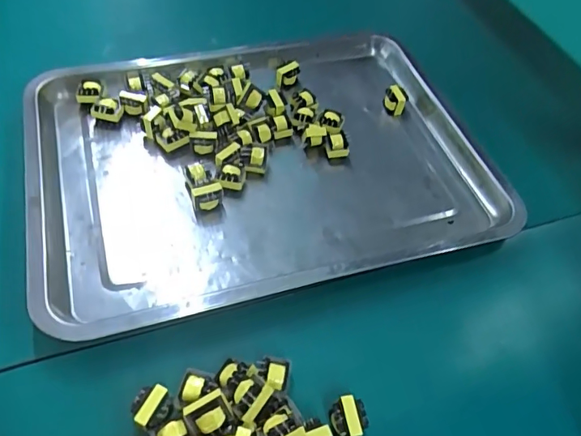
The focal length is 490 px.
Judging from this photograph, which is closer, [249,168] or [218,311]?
[218,311]

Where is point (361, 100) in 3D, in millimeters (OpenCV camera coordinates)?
(75, -124, 519)

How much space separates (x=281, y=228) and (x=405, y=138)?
0.169 metres

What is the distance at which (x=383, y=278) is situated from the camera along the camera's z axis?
14.40 inches

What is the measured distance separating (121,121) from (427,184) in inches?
11.51

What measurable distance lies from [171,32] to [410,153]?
0.632 metres

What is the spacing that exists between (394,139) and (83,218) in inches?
11.56

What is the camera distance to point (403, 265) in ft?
1.223

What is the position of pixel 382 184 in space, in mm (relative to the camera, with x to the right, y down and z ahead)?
(82, -30, 441)

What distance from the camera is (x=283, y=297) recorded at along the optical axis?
34.9 cm

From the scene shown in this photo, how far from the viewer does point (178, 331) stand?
347 millimetres

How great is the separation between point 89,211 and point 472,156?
13.44 inches

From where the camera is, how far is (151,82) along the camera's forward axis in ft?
1.582

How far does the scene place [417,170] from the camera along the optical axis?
0.457 meters

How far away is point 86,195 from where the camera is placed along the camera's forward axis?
0.409m

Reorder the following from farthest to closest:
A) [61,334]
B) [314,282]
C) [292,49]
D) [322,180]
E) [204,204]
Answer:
[292,49] > [322,180] > [204,204] > [314,282] > [61,334]

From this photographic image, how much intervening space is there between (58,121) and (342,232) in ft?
0.926

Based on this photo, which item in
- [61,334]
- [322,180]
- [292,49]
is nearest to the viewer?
[61,334]

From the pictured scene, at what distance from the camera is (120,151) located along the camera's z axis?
1.489 feet

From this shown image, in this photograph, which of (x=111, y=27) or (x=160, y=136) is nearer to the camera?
(x=160, y=136)

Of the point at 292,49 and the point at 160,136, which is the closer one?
the point at 160,136

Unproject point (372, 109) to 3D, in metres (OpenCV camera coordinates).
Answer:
(0.085, -0.113, 0.509)

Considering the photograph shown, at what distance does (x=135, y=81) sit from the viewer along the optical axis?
477mm
